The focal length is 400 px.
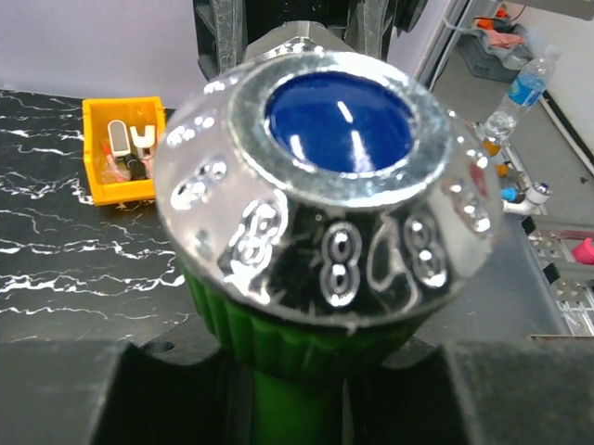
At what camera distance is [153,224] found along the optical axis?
0.617 metres

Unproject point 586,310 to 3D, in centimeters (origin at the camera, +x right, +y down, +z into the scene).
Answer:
(50.3, 15.3, 68.3)

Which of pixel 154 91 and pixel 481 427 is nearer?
pixel 481 427

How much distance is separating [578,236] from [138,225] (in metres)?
0.818

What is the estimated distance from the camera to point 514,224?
2.554 ft

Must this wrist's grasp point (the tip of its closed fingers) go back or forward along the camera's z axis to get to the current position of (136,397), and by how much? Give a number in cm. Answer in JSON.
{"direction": "back", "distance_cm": 11.8}

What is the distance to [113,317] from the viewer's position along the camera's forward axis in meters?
0.518

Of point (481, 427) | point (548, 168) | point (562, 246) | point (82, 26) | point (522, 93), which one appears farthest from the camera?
point (548, 168)

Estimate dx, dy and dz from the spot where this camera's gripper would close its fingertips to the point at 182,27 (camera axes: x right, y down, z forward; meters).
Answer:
(-0.200, -0.362, 0.556)

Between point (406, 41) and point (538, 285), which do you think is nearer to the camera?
point (538, 285)

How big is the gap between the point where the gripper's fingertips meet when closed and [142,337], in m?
0.430

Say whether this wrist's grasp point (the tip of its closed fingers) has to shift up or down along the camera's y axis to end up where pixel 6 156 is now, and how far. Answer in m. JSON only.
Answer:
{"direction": "up", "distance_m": 0.126}

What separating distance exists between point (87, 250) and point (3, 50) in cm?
44.4

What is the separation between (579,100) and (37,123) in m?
2.937

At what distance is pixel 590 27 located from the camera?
2430 mm

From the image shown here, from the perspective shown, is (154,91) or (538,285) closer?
(538,285)

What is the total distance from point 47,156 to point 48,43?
0.719 feet

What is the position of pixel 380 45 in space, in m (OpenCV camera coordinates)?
(0.029, -0.062, 0.140)

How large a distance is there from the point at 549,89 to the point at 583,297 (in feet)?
8.619

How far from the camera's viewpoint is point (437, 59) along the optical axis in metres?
0.744

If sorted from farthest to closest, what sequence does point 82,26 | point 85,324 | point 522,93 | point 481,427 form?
point 522,93
point 82,26
point 85,324
point 481,427

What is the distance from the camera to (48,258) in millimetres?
551

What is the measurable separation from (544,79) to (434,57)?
0.892 ft

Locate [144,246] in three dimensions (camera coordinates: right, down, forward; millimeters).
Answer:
(-225, 35, 591)

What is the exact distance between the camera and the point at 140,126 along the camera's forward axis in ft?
2.259

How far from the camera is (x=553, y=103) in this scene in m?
2.704

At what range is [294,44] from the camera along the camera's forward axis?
0.128 metres
